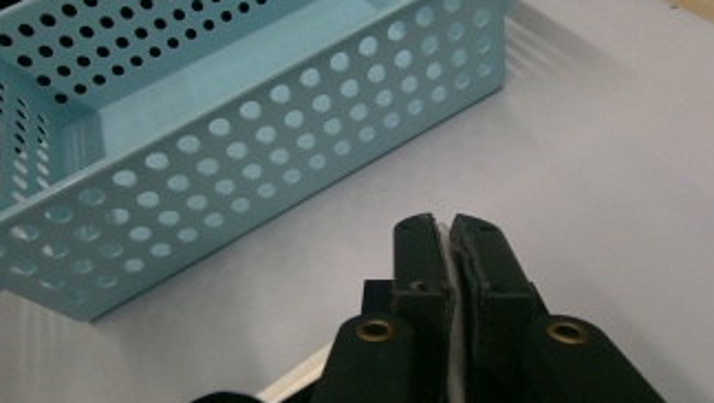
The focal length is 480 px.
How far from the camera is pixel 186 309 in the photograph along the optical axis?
25.0 cm

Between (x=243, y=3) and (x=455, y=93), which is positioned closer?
(x=455, y=93)

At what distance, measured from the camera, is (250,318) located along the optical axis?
235mm

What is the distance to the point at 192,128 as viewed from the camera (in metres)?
0.207

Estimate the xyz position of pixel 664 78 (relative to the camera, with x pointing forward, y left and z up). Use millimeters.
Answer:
(249, -168, 68)

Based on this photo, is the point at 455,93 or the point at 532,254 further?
the point at 455,93

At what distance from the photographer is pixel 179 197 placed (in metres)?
0.229

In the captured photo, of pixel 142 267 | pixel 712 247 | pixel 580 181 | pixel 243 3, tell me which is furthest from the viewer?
pixel 243 3

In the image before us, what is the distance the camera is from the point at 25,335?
0.273 metres

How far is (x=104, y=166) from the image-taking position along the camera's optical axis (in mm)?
198

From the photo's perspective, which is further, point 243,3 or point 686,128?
point 243,3

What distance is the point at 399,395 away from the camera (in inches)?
2.20

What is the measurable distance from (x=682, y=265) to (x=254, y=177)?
0.196 metres

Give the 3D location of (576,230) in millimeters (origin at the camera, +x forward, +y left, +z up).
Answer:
(211, -100, -13)

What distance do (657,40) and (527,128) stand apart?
0.323 ft

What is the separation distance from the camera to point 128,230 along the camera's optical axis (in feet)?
0.753

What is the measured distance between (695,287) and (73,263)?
10.60 inches

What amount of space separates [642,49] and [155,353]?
0.311m

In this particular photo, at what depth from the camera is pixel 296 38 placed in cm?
37.7

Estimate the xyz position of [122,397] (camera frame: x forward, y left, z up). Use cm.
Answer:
(23.0, 10.9, -9.2)

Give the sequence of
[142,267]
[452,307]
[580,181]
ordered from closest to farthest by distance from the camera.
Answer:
[452,307] → [580,181] → [142,267]

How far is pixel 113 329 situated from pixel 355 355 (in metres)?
0.235

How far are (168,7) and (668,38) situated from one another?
0.332 m
